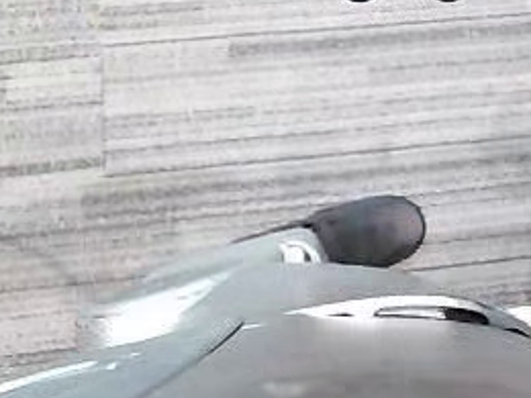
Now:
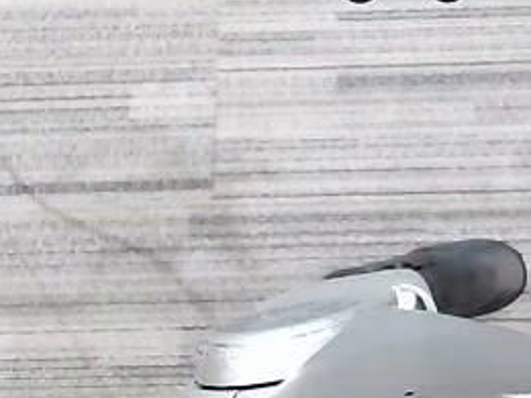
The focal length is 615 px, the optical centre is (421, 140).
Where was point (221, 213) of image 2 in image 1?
[117, 190]
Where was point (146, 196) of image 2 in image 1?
[33, 180]
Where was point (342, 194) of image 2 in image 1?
[240, 163]
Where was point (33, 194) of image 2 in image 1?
out of view
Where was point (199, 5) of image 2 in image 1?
out of view
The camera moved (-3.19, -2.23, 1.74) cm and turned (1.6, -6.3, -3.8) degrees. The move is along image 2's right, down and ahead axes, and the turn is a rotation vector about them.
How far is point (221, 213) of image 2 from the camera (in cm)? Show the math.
Match in image 1: (117, 190)
Lens distortion: small
With the camera's turn undone = (117, 190) rotated by (-1.6, 6.3, 3.8) degrees = (194, 187)
Disparity in x = 194 - 221 = -27 px
Pixels from centre = 194 - 421 = -227 px
Depth = (focal length * move right - pixels from centre * move ahead) / disparity = (615 * (-3.19) - (-227) * 1.74) / (-27) = (-1961.85 - (-394.98)) / (-27) = -1566.87 / (-27) = 58.0 cm
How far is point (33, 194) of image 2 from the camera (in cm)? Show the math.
Match in image 1: out of view, so can't triangulate
Estimated depth: about 58.1 cm
